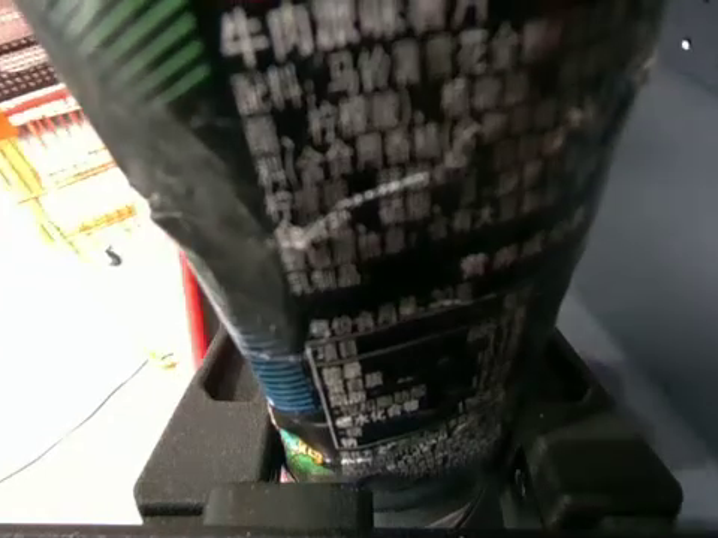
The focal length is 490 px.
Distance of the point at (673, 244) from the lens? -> Roughly 22.1 cm.
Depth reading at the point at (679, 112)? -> Depth: 28.6 cm.
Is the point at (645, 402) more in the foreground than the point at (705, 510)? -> No.
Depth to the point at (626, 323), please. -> It's roughly 19.8 cm from the lens.
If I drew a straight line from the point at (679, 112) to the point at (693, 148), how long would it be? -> Somewhere around 3.6 cm.
